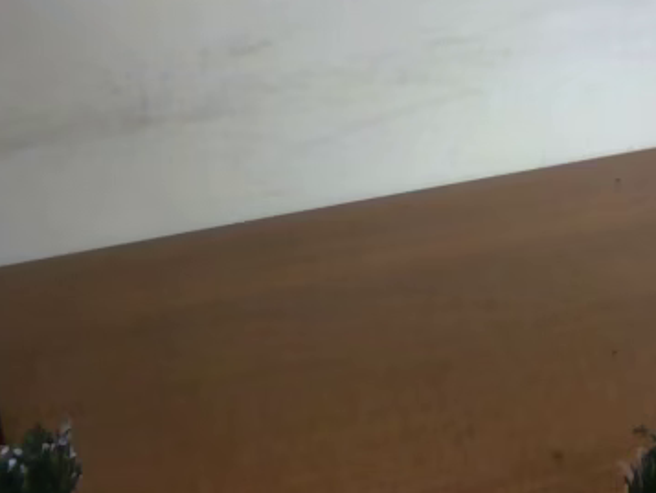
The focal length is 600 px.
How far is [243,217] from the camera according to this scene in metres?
0.64

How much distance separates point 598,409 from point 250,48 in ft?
1.42

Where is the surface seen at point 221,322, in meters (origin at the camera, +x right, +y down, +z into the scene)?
(-0.083, 0.060, 0.473)

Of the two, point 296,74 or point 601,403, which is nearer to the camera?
point 601,403

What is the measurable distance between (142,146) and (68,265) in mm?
144

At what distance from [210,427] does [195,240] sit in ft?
0.94

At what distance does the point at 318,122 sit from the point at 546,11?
0.24 m

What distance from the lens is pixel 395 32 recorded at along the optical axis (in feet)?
1.86

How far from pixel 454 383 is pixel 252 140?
1.131 ft

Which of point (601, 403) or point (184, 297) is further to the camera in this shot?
point (184, 297)

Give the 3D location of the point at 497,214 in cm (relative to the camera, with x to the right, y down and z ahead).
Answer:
(15.9, -3.0, 55.4)

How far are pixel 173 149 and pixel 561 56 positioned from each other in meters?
0.40

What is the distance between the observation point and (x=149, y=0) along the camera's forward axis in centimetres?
54.7

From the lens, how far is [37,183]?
61.7cm

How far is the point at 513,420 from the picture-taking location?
0.33 meters

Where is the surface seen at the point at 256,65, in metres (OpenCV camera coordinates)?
(-0.067, -0.172, 0.575)

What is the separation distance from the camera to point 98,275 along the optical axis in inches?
23.25

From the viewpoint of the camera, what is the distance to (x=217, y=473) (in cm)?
33.4

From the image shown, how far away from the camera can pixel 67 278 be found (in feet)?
1.95

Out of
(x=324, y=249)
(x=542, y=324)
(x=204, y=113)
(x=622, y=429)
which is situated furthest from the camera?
(x=204, y=113)

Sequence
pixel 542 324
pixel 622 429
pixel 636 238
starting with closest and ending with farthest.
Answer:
1. pixel 622 429
2. pixel 542 324
3. pixel 636 238

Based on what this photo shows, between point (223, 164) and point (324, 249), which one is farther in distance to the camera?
point (223, 164)

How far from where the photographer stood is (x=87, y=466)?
358 mm
